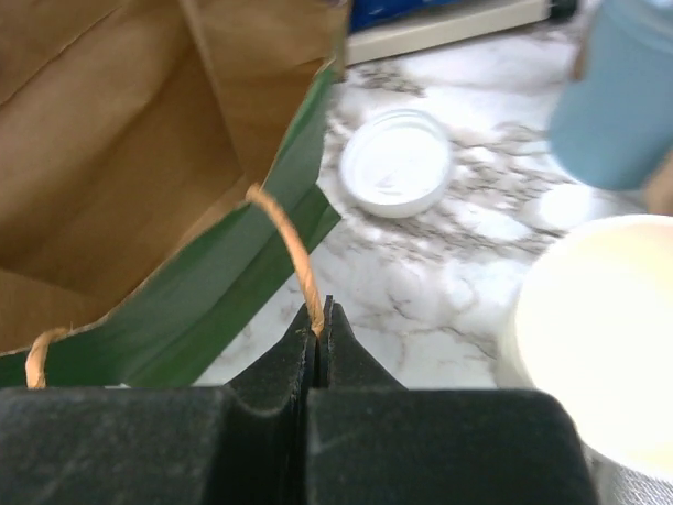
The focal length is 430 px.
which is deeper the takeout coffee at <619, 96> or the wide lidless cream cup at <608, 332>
The takeout coffee is further.
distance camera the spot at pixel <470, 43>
Close to 41.7 cm.
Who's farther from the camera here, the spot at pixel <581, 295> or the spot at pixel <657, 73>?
It would be the spot at pixel <657, 73>.
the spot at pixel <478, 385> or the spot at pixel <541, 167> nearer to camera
The spot at pixel <478, 385> is nearer.
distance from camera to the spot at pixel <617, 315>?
It's roughly 15.2 cm from the lens.
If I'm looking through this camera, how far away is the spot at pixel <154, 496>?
About 2.9 cm from the camera.
